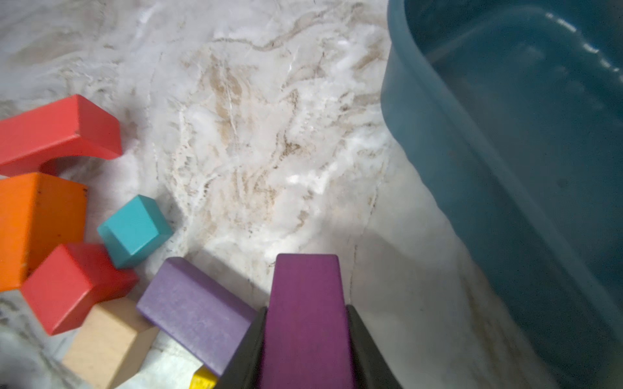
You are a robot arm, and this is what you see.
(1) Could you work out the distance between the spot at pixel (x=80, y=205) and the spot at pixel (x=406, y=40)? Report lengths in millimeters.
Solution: 207 millimeters
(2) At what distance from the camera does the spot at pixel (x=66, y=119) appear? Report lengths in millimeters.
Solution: 131 millimeters
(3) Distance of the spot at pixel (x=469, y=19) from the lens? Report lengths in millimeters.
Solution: 149 millimeters
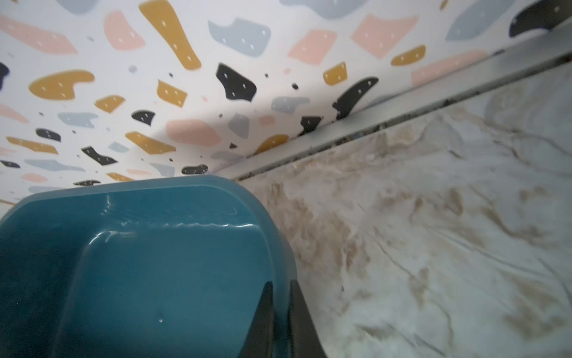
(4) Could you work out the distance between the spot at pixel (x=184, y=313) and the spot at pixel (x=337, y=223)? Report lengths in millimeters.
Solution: 138 millimeters
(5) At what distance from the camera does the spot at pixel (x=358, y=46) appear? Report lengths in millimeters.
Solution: 163 millimeters
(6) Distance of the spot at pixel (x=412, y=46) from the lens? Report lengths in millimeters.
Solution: 166 millimeters
